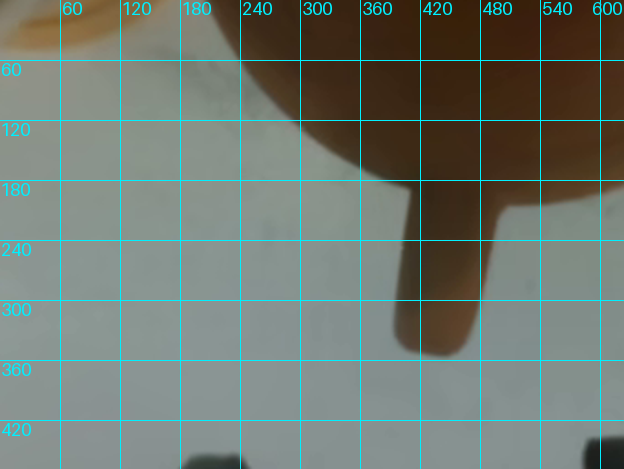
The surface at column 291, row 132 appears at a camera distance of twenty-two centimetres.
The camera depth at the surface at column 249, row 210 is twenty-three centimetres.
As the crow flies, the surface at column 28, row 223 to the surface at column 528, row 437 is twelve centimetres.
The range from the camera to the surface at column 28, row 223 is twenty-four centimetres.
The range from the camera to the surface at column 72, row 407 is twenty-six centimetres.
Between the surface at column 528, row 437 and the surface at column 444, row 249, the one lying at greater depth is the surface at column 528, row 437.
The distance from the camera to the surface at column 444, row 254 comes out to sixteen centimetres.
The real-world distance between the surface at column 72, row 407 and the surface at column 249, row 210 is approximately seven centimetres.
